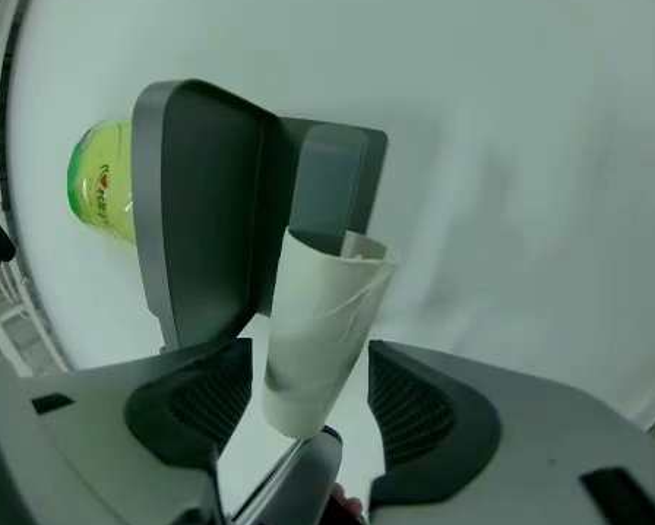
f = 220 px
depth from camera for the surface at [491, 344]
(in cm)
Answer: Around 16.6 centimeters.
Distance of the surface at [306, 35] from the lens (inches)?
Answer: Depth: 4.0 inches.
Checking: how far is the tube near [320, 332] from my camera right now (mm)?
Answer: Maybe 75 millimeters.
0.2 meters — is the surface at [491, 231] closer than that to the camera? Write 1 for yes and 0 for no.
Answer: 1
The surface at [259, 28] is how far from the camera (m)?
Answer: Maybe 0.103 meters.
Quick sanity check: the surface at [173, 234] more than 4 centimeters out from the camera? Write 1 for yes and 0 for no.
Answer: 1
